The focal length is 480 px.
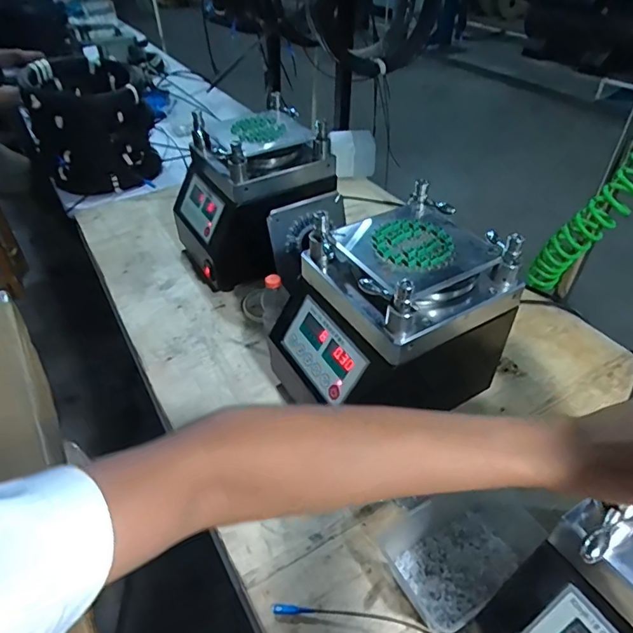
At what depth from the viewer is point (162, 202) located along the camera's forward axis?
4.224 ft

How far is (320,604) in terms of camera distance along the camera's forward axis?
56.3 centimetres

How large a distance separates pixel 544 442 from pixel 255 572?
414 millimetres

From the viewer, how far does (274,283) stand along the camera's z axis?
0.80m

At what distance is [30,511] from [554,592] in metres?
0.41

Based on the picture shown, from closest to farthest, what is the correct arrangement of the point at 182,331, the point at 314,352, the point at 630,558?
the point at 630,558 < the point at 314,352 < the point at 182,331

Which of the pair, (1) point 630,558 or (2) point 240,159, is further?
(2) point 240,159

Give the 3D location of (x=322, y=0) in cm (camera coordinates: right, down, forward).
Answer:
(1.5, -76.4, 116.6)

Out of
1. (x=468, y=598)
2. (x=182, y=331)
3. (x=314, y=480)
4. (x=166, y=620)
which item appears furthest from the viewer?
(x=166, y=620)

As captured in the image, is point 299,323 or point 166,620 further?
point 166,620

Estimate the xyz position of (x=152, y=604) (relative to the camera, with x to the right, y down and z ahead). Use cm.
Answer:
(-40.0, 70.1, 117.2)

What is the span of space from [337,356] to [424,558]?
271mm

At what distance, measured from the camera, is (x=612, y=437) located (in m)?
0.32

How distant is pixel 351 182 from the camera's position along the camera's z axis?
52.89 inches

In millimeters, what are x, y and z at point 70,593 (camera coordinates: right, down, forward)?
(-109, 123, 213)

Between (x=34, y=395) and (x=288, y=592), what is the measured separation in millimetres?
915

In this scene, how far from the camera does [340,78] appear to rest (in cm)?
133.7

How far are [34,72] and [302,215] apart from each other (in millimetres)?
924

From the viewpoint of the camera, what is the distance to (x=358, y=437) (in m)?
0.32

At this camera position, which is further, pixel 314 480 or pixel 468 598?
pixel 468 598

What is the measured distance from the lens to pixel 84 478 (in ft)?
0.83

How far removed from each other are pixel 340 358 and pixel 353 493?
0.32m

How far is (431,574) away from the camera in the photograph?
1.896 feet
